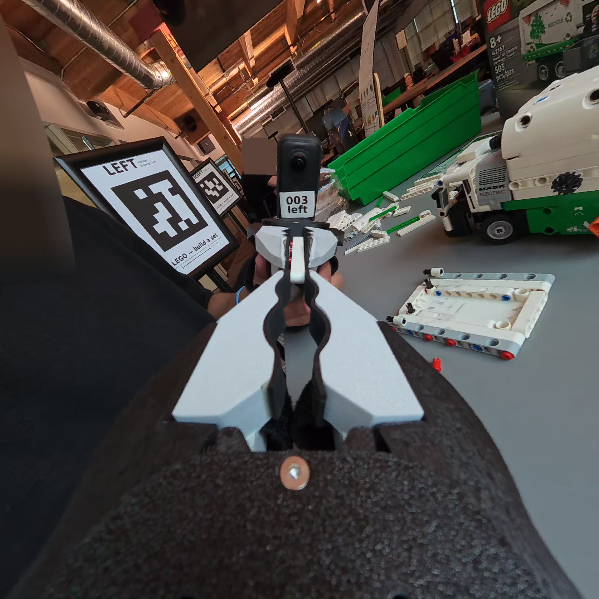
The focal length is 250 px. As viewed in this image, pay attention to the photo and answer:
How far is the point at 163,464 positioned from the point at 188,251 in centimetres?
61.2

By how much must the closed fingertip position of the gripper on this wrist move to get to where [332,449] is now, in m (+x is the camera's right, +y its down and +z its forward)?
(0.022, 0.113, 0.012)

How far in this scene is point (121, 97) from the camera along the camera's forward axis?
4045 millimetres

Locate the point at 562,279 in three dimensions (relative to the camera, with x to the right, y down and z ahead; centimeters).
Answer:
(17.8, -1.4, 17.0)

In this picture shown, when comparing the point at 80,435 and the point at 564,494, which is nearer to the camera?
the point at 564,494

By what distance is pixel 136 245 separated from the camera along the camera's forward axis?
14.22 inches

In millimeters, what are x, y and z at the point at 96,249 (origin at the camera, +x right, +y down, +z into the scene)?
(-237, -58, 293)

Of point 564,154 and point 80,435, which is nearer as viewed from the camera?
point 564,154

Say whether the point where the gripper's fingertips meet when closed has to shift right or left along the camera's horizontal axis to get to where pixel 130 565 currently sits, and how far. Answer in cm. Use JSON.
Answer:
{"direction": "left", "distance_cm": 2.5}

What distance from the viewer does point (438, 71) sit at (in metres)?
4.25

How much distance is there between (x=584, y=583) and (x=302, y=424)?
142 millimetres

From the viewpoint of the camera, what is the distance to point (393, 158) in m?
0.51

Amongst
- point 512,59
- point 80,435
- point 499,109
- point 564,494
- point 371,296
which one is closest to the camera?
point 564,494

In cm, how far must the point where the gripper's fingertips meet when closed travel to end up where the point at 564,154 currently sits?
18.2

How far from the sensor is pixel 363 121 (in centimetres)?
124.6

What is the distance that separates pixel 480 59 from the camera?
2823 millimetres

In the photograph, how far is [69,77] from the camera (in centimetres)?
297.3

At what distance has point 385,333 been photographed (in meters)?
0.09

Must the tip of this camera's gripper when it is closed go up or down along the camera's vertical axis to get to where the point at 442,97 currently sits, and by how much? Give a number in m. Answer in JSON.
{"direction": "up", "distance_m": 0.358}

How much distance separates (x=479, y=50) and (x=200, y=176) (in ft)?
10.09

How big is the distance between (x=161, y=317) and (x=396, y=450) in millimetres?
311

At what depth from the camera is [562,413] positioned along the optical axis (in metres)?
0.12

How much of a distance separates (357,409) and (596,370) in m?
0.14

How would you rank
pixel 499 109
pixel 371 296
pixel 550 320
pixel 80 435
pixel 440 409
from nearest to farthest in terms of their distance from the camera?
pixel 440 409 → pixel 550 320 → pixel 80 435 → pixel 371 296 → pixel 499 109

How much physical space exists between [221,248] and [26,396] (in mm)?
535

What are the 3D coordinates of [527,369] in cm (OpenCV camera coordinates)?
(12.8, 3.9, 14.1)

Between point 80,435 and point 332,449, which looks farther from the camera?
point 80,435
